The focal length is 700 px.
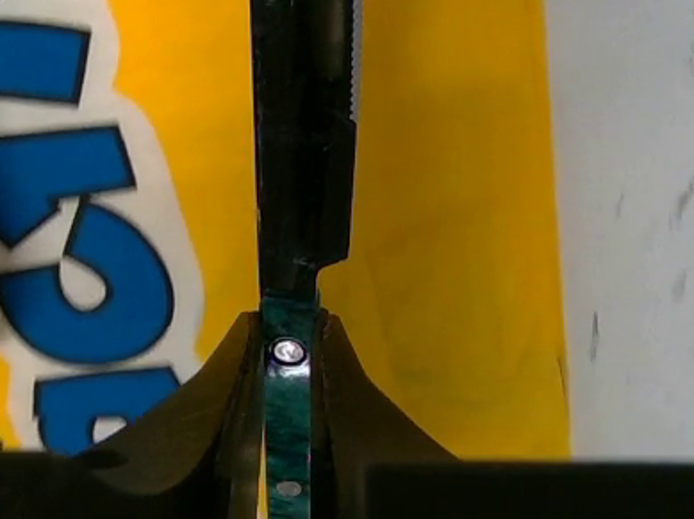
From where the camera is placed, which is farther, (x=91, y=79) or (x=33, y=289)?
(x=33, y=289)

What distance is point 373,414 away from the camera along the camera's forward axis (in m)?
0.091

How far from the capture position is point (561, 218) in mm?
172

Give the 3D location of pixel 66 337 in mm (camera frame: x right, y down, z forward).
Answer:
(-75, 21, 185)

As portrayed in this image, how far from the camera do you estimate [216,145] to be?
0.534 feet

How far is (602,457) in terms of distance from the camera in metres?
0.205

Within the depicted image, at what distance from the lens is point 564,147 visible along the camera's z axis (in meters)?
0.165

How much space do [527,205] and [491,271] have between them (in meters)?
0.019

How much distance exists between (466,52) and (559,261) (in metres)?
0.058

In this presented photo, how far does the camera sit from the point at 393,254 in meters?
0.175

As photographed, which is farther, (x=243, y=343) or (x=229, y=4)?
(x=229, y=4)

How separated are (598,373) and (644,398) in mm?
16

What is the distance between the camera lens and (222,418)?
8.9 centimetres

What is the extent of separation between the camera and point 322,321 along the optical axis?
13.5 cm

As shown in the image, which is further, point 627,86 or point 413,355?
point 413,355

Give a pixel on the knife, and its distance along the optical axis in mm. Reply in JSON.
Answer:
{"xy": [300, 81], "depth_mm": 108}

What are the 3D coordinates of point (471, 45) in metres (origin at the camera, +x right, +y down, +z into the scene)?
(0.027, -0.047, 0.154)

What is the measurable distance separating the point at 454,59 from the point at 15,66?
0.098 m
